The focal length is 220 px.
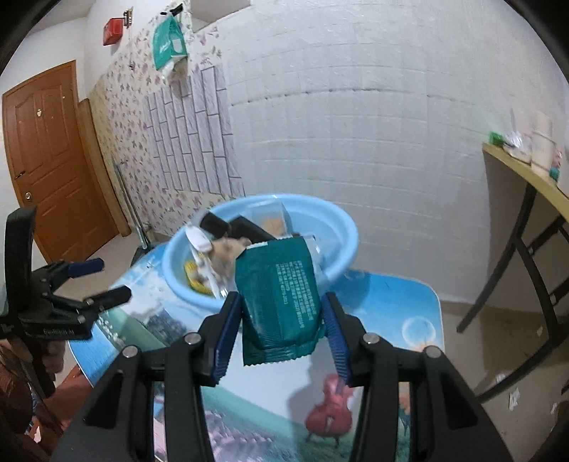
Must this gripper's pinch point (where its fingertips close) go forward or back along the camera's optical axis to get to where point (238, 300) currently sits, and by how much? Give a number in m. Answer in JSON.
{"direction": "back", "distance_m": 0.019}

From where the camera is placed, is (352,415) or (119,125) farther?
(119,125)

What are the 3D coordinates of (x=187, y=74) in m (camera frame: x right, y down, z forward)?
(-0.406, -0.716, 0.674)

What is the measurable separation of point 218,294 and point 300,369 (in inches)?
4.97

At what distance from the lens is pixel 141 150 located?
1.09 meters

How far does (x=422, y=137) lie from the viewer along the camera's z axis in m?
0.49

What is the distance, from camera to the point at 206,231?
0.841ft

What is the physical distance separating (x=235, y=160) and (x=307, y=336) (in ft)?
2.81

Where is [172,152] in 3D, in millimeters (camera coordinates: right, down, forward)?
(-578, -462, 980)

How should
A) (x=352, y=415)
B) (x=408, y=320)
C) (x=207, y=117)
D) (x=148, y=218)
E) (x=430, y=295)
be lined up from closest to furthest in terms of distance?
(x=352, y=415)
(x=408, y=320)
(x=430, y=295)
(x=207, y=117)
(x=148, y=218)

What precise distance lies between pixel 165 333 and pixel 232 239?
17.4 cm

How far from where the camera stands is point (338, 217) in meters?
0.30

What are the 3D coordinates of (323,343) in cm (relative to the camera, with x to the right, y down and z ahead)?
(4.9, 12.2, 23.4)

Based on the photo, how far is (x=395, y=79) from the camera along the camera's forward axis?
0.43 metres

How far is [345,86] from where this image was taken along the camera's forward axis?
51.0 cm

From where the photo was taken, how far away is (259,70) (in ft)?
1.90

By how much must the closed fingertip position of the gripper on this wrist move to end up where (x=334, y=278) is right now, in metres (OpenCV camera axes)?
(0.047, -0.001, 0.067)

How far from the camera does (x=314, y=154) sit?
688mm

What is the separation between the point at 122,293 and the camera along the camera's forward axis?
0.16 m

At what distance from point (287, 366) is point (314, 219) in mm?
222

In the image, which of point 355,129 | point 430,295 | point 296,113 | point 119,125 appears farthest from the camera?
point 119,125

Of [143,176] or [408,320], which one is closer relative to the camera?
[408,320]

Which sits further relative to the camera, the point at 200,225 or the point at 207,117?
the point at 207,117

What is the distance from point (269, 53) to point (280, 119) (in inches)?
9.98

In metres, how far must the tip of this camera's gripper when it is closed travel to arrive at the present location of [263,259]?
0.03

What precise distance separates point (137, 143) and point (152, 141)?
201mm

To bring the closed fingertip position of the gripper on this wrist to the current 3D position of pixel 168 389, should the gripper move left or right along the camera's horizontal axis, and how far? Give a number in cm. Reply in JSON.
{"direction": "left", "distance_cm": 3.4}
